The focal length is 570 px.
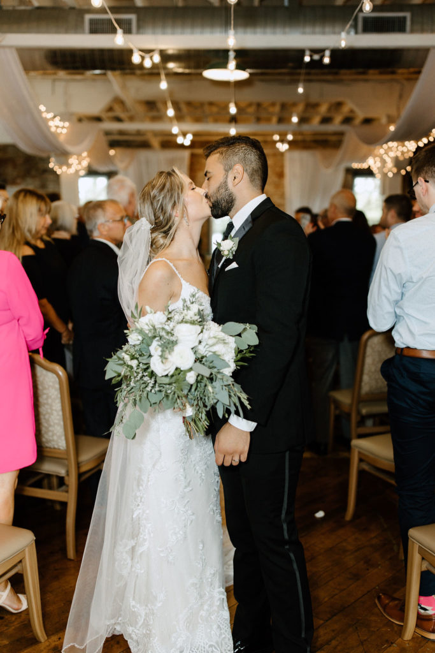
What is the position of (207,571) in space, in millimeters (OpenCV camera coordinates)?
(-36, 929, 2146)

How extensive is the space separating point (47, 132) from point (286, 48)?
2724 mm

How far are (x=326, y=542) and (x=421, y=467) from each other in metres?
0.95

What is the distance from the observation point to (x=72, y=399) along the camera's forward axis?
445 centimetres

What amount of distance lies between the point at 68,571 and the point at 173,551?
0.97m

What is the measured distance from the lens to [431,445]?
2248mm

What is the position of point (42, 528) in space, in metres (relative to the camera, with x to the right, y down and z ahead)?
(-0.98, 1.13, 3.18)

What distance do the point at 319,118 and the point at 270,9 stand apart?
7.01m

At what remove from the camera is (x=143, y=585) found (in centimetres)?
205

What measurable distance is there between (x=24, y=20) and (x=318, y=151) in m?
9.07

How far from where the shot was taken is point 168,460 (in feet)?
6.78

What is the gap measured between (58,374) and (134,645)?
119cm

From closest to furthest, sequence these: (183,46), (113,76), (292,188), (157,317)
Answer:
1. (157,317)
2. (183,46)
3. (113,76)
4. (292,188)

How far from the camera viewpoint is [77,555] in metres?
2.89

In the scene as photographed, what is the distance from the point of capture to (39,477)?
313cm

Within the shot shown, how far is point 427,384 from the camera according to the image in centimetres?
217

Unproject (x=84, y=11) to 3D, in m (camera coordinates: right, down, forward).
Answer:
(-1.27, -3.01, 5.41)

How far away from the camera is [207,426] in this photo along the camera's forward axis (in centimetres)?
205

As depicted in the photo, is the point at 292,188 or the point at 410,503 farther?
the point at 292,188

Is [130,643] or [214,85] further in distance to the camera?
[214,85]

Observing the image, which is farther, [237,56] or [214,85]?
[214,85]

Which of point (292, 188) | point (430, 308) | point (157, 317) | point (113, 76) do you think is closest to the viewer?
point (157, 317)

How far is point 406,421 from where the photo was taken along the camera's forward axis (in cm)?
223
